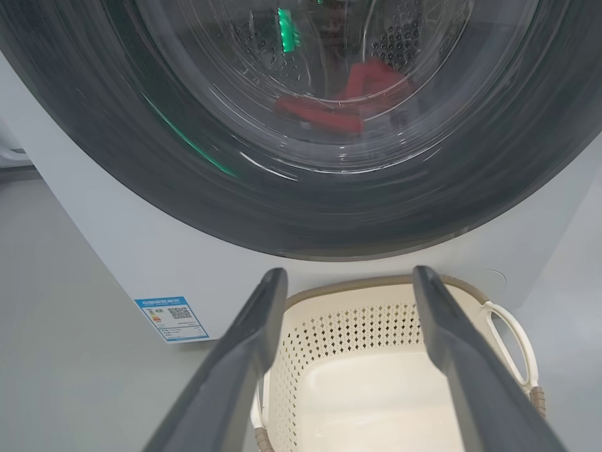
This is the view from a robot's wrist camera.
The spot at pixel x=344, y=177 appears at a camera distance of 28.6 centimetres.
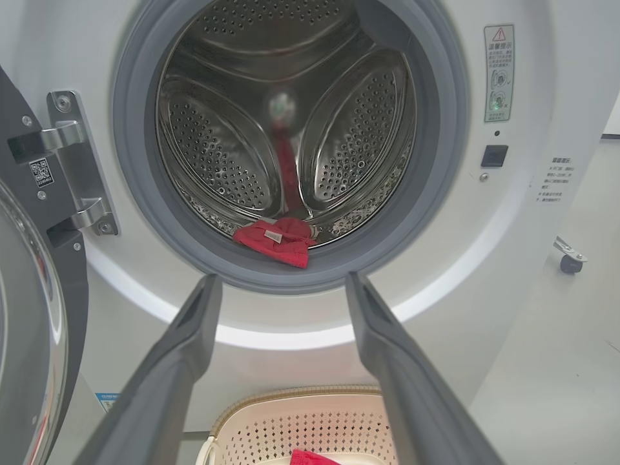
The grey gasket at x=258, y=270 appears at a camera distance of 34.5 centimetres.
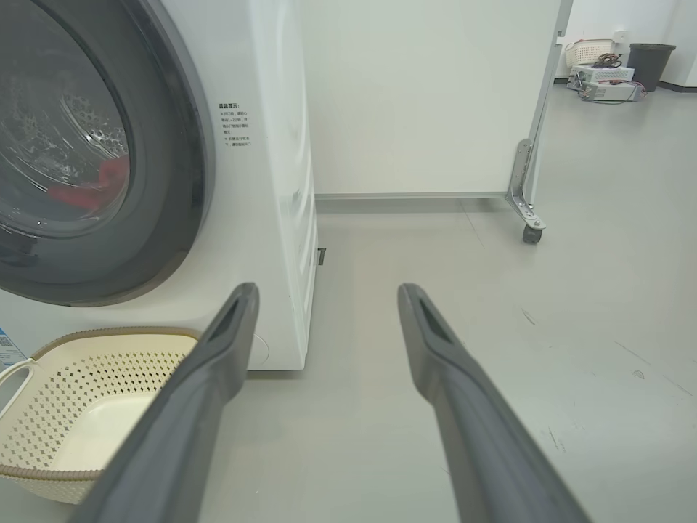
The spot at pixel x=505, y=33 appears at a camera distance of 77.1 centimetres.
